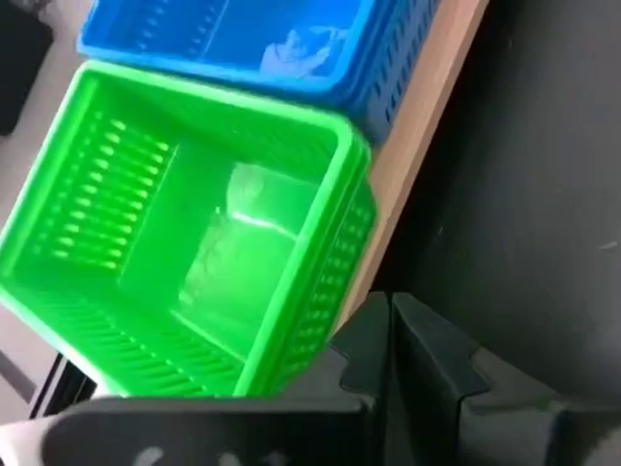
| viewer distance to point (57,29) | 218.3 cm |
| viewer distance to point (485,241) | 21.6 cm |
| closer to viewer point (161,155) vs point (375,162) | Point (375,162) |
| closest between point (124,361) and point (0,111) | Point (124,361) |
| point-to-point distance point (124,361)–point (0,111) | 245.7 cm |
